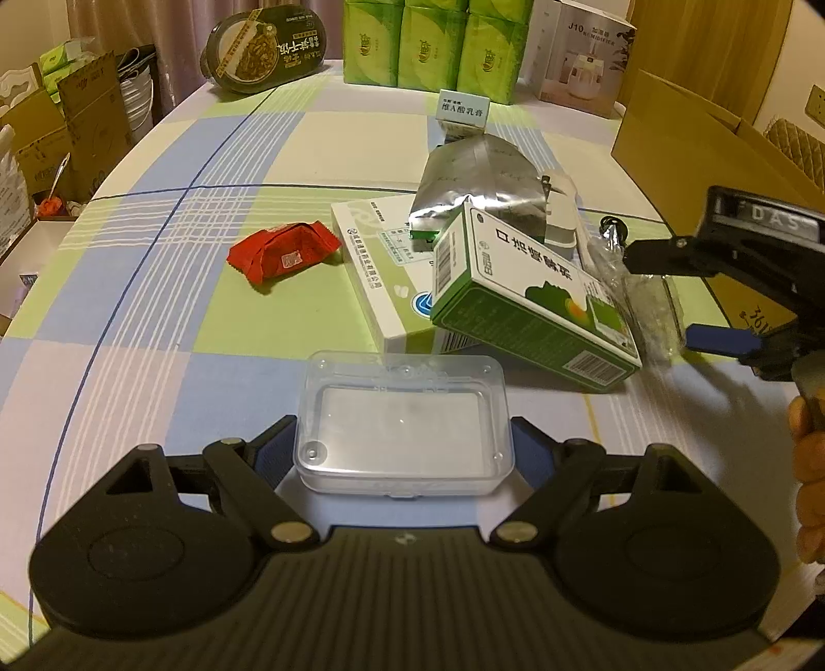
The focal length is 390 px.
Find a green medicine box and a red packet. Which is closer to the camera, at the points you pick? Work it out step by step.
Green medicine box: pixel (505, 292), depth ≈ 14.4 cm
Red packet: pixel (290, 248), depth ≈ 22.5 cm
Compare the depths: 14.4 < 22.5
Closer: green medicine box
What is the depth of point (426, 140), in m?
0.366
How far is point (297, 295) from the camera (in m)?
0.222
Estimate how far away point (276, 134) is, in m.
0.355
